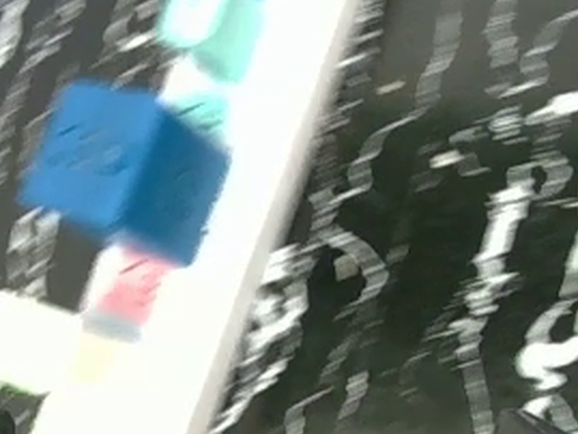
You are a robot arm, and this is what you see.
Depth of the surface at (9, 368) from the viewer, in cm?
34.2
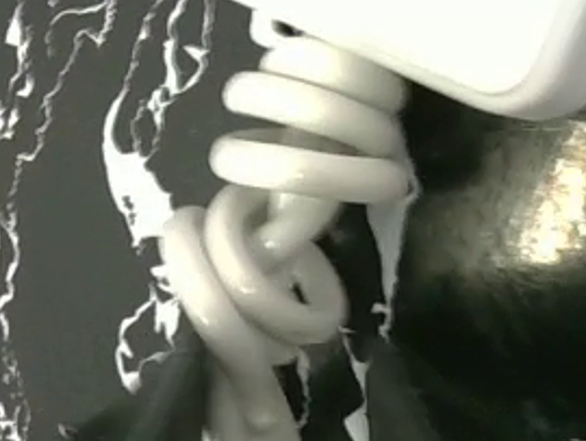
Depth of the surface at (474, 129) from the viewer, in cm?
14.3
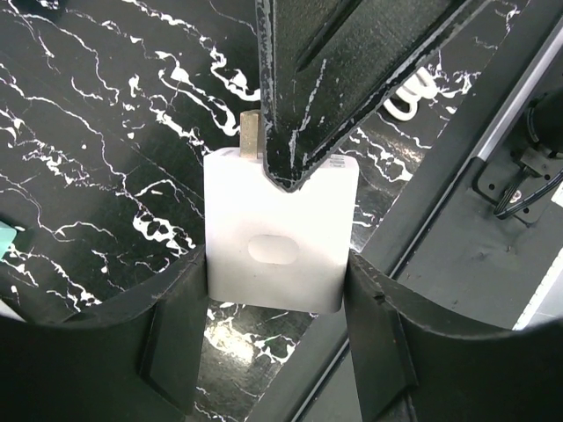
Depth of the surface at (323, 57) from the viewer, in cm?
9.0
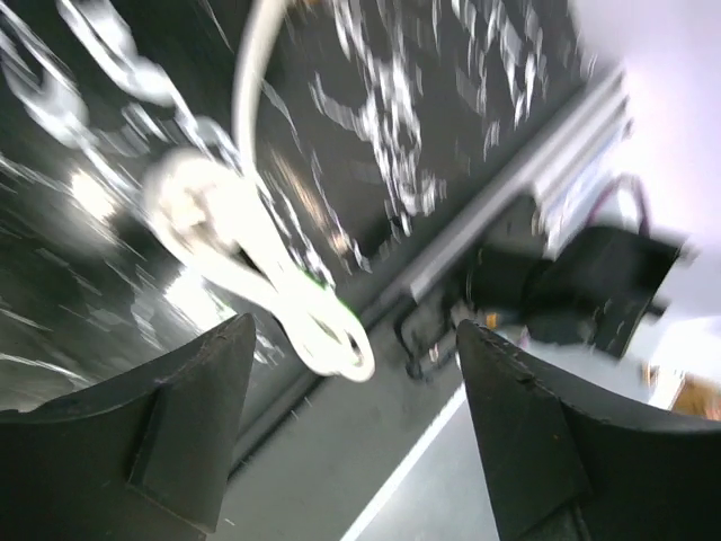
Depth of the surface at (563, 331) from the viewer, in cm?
28.6
